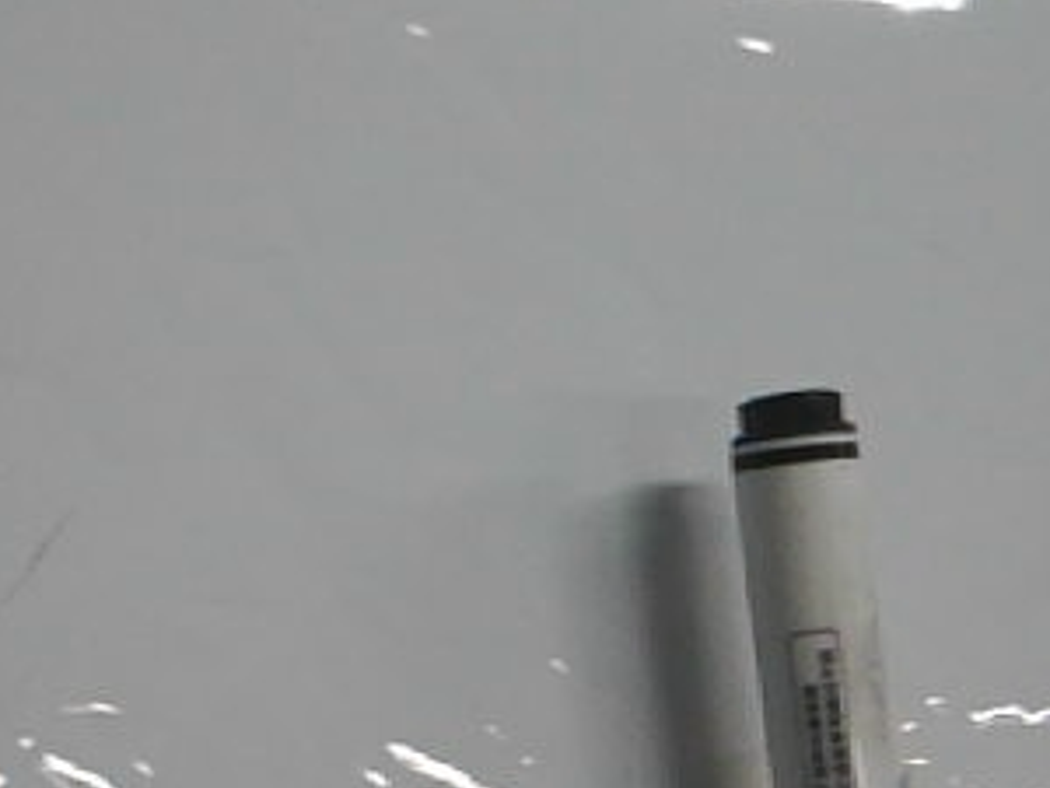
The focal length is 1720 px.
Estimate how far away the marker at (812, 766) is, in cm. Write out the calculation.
True size ≈ 1.5 cm
Endpoints: (768, 772), (893, 756)
Size in the image = √((893 − 768)² + (772 − 756)²) = 126 px
Distance = focal length × true size / size in the image = 1720 × 1.5 / 126 = 20.5 cm
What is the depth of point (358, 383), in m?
0.22
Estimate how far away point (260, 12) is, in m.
0.22
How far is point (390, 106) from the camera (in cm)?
22.7
